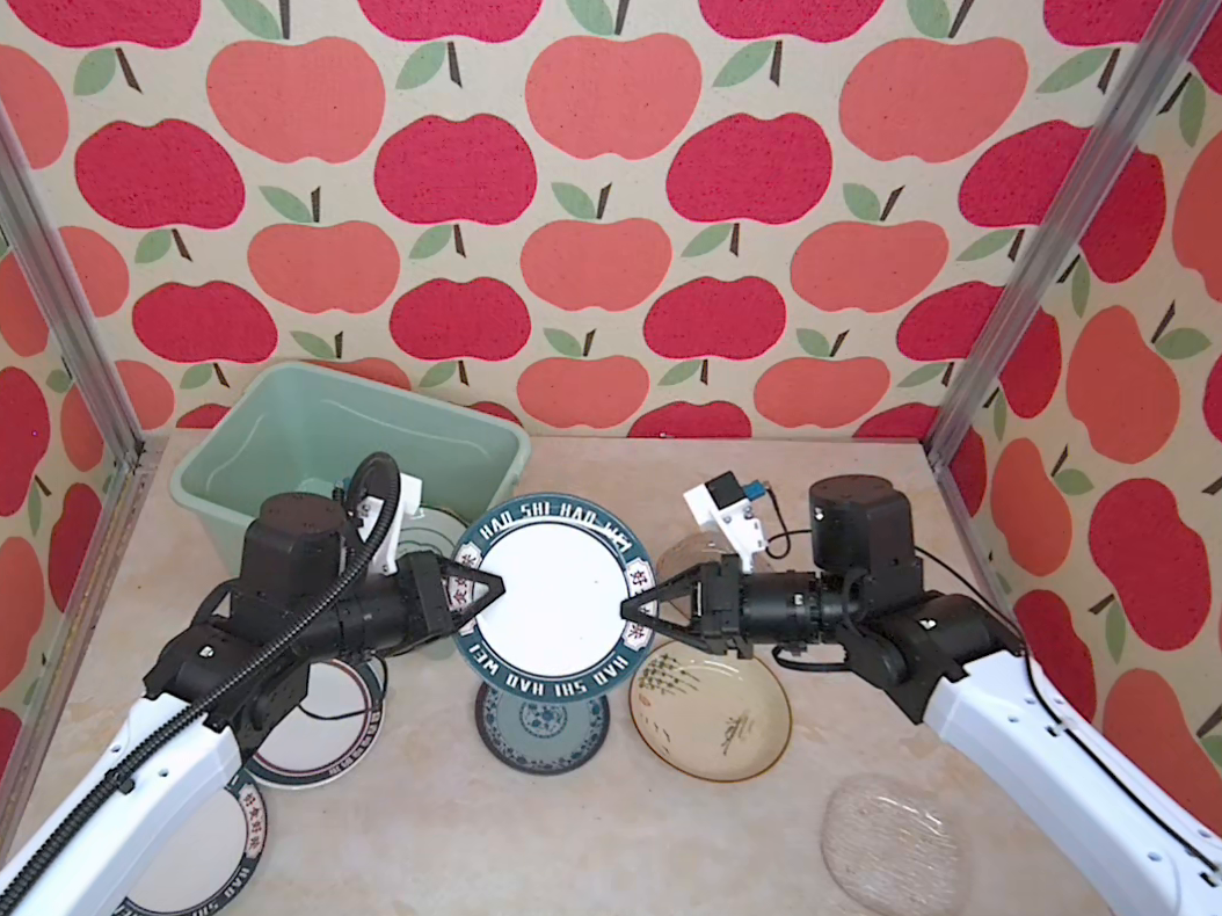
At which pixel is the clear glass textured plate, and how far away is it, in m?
(899, 850), 0.870 m
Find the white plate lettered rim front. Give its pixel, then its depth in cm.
(219, 855), 84.6 cm
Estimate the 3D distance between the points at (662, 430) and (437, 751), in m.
0.599
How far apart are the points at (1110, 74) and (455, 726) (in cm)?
97.4
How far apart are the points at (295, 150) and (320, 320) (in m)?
0.223
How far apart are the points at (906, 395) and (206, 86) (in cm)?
98.4
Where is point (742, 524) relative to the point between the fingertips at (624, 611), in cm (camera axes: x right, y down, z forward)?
9.5, -7.4, -1.8
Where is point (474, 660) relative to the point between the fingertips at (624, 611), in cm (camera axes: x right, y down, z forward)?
-12.6, 3.5, -3.6
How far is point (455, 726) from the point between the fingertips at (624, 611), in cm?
31.7
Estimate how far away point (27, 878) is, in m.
0.434
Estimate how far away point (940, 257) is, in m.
1.042
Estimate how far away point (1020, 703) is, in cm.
51.0
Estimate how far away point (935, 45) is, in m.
0.871
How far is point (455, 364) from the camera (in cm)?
118.0
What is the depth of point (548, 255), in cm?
105.3
